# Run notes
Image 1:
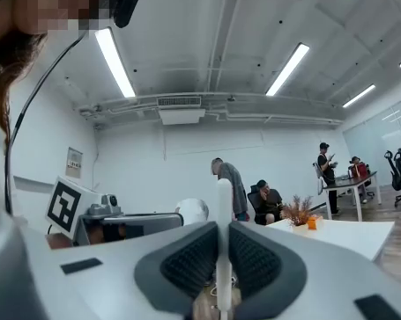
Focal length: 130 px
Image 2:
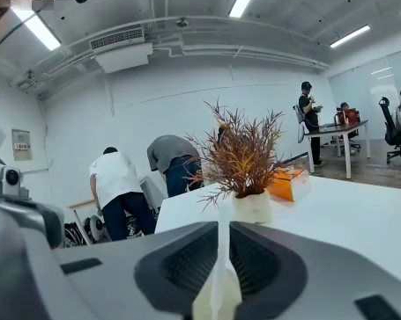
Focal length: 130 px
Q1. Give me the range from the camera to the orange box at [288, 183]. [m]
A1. 0.30

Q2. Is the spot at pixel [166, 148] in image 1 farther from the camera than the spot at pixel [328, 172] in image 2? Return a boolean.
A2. True

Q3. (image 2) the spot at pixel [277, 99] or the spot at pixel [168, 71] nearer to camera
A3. spot at pixel [168, 71]

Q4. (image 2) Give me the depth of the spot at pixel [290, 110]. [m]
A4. 3.05

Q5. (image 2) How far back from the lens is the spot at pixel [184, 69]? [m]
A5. 2.52

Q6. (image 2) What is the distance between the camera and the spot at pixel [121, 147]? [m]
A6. 2.45

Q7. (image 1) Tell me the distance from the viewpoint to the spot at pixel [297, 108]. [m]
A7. 3.61

